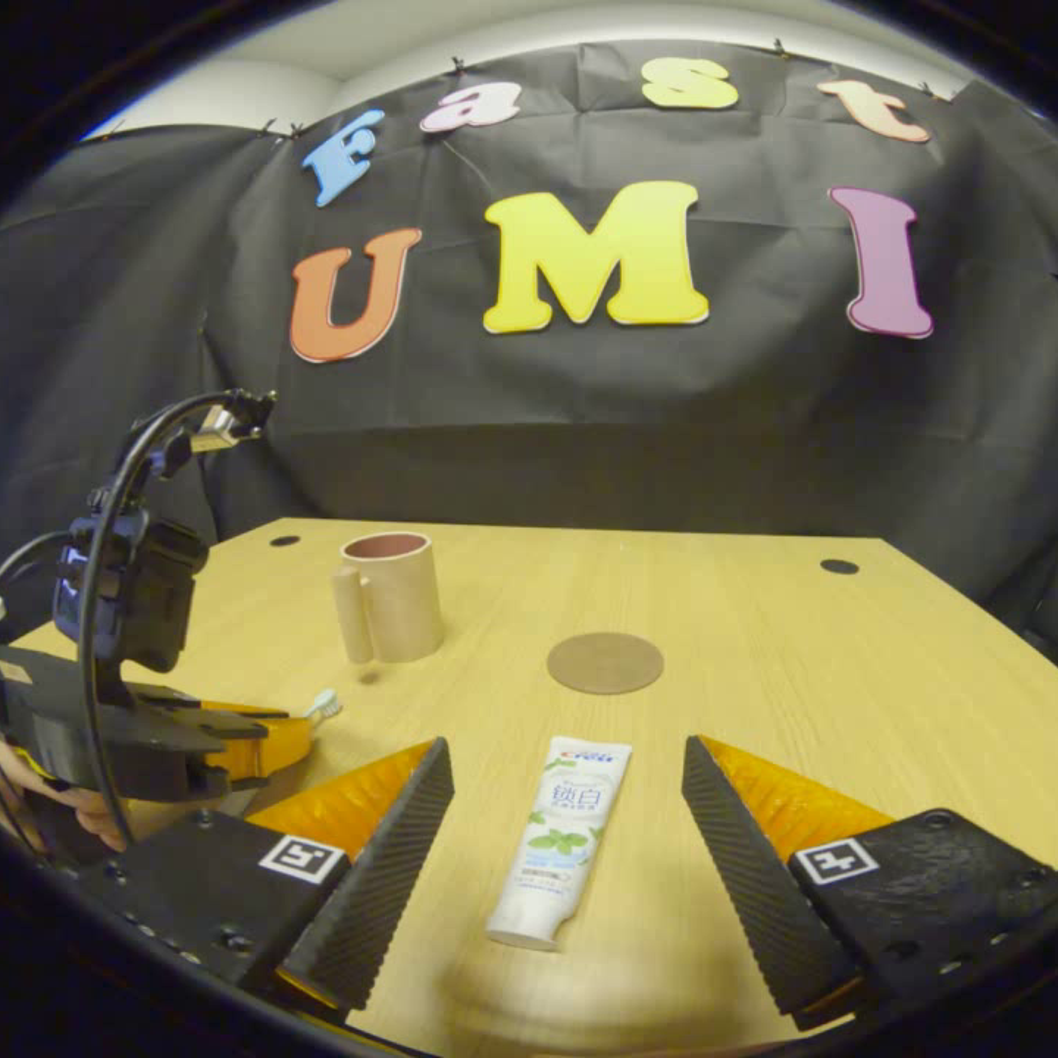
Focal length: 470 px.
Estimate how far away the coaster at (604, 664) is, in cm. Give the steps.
Actual span ~ 9.2 cm
Edges: (547, 664), (663, 664)
Span in pixels = 663 - 547 = 116 px
Depth = focal length * actual span / span in pixels = 470 * 9.2 / 116 = 37.3 cm
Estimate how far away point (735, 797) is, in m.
0.100
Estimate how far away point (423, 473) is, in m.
0.756
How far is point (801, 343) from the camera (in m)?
0.555
